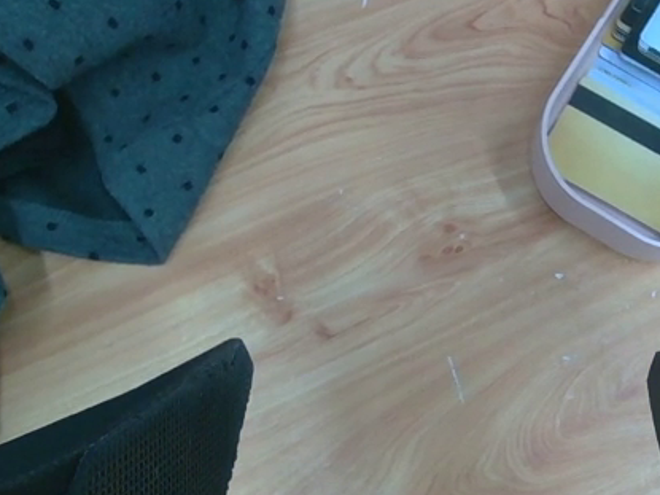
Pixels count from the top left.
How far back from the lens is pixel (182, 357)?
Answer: ~337 mm
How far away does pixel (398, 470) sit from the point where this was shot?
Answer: ~314 mm
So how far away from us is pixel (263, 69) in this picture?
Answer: ~342 mm
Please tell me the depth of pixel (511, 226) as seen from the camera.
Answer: ~331 mm
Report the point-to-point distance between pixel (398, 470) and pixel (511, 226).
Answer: ~128 mm
